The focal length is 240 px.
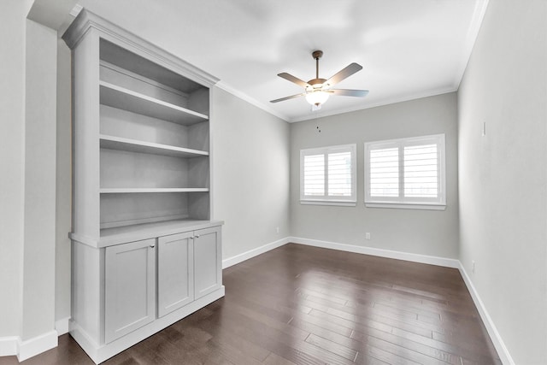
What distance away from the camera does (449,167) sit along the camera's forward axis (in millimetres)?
3898

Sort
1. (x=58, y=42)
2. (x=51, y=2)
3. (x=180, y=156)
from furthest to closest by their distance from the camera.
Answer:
(x=180, y=156) > (x=58, y=42) > (x=51, y=2)

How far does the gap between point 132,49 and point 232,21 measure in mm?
953

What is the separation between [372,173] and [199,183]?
3.17 metres

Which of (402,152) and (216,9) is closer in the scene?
(216,9)

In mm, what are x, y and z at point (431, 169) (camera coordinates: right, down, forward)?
(2608, -212, 4035)

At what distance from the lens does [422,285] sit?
10.4ft

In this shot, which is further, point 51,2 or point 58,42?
point 58,42

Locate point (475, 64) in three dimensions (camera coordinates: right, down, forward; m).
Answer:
(2.13, -1.24, 2.57)

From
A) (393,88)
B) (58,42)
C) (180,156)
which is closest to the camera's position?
(58,42)

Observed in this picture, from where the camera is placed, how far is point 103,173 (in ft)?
7.88

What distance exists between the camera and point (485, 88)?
7.13 feet

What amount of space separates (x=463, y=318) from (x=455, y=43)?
288 cm

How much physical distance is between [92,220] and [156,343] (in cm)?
115

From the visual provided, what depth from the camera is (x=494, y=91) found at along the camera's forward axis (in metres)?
1.93

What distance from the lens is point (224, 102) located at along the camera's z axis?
3.90 meters

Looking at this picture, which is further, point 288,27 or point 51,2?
point 288,27

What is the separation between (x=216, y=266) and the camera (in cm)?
284

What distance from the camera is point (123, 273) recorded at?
2000 mm

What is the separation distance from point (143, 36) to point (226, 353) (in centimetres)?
313

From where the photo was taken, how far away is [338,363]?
178 centimetres

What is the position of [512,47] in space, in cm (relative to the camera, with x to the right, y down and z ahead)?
(152, -86, 155)

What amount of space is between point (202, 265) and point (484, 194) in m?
2.88
